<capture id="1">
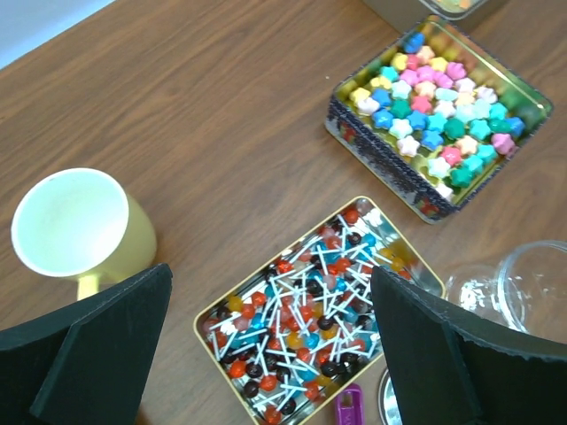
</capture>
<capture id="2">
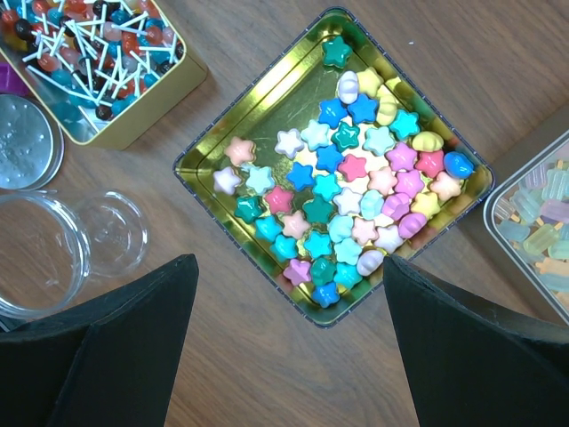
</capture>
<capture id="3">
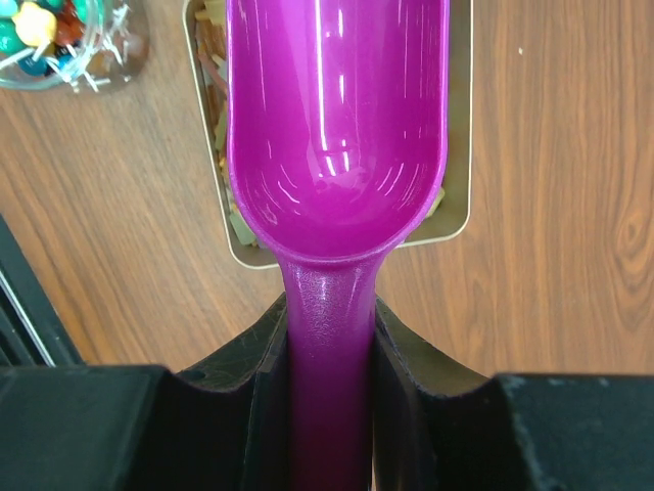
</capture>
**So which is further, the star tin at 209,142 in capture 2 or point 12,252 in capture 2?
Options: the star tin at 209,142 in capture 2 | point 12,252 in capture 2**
point 12,252 in capture 2

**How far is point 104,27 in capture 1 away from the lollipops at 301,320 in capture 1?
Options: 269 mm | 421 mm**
421 mm

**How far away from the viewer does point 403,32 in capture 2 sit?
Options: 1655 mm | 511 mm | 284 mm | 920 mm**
284 mm

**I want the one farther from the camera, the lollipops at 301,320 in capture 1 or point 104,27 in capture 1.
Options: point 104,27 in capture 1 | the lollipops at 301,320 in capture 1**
point 104,27 in capture 1

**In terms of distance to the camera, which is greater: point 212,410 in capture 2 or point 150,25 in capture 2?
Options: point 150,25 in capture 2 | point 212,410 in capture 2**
point 212,410 in capture 2

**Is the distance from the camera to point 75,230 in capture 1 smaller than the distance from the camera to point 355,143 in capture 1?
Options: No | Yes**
Yes

